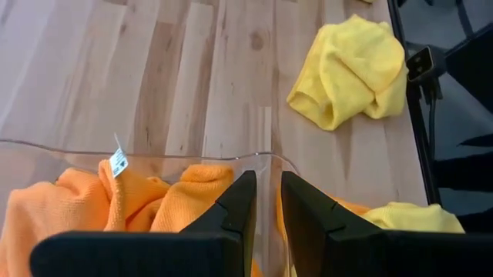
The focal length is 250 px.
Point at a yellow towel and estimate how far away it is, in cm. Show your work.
Location: (350, 84)
Edges: (295, 83), (404, 58)
Span in pixels = sqrt((404 - 295)^2 + (83 - 58)^2) = 112 px
Real span: about 15.1 cm
Distance from the camera = focal length * real span / span in pixels = 250 * 15.1 / 112 = 33.7 cm
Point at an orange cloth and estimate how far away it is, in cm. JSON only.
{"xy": [91, 202], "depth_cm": 20.3}
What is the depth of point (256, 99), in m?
0.351
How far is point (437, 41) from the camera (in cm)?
169.6
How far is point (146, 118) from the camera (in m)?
0.312
